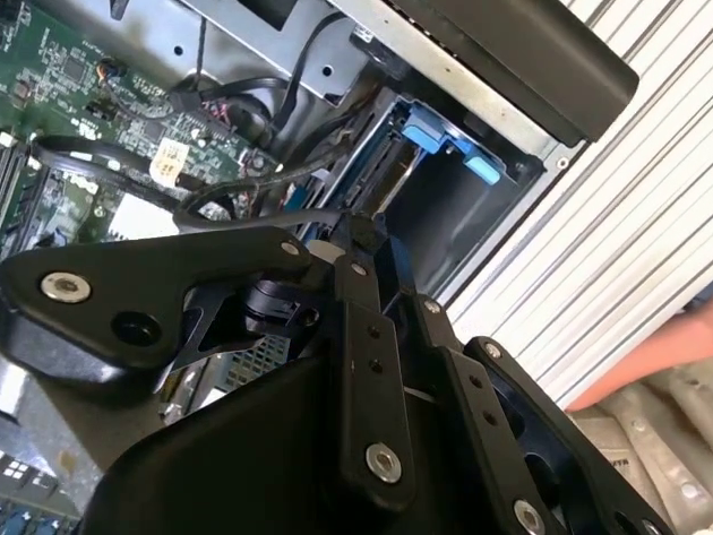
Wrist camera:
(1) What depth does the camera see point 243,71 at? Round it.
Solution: 0.31 m
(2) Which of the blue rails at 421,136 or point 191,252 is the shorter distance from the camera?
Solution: Point 191,252
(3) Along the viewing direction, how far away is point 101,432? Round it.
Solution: 0.06 m
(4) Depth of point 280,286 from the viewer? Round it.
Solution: 0.10 m
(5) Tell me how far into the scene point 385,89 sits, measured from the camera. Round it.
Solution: 0.21 m
